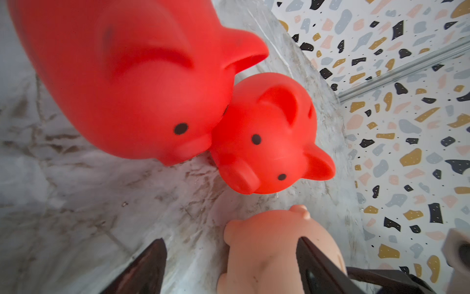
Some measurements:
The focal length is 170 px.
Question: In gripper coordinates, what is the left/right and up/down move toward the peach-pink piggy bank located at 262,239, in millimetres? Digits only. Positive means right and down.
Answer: (23, 28)

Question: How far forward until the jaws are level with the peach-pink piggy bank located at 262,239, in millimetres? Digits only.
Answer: 25

